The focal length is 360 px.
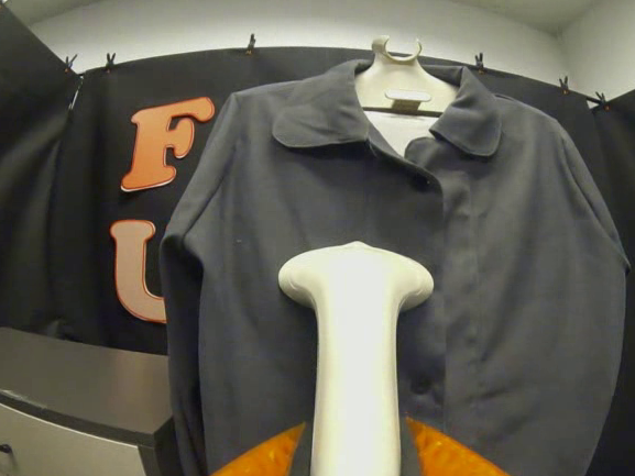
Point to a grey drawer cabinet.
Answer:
(50,417)

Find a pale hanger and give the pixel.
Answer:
(397,77)

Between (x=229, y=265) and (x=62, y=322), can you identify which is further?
(x=62, y=322)

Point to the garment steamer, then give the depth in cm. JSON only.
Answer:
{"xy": [357, 396], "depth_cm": 11.6}

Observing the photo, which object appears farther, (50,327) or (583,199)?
(50,327)

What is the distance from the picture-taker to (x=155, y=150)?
3.200 feet

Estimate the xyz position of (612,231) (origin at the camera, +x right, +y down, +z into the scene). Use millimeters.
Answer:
(302, -19, 283)

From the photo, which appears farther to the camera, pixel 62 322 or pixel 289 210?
pixel 62 322

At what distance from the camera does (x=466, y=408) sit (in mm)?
252

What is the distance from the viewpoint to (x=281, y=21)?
1710mm

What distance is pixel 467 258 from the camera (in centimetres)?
29.6

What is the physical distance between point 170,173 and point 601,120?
5.514 ft

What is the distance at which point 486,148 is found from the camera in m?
0.327

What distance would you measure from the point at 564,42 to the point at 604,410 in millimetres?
3013

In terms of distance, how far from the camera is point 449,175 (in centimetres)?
31.9

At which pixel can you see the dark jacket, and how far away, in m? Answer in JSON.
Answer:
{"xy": [501, 294], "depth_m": 0.285}

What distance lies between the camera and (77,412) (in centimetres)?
24.7

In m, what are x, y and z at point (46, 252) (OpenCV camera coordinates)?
(-0.880, 0.017, 0.923)

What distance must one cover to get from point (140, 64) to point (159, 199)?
691 mm

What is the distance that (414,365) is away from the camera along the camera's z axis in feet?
0.873

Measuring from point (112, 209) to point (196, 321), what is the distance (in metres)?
0.876
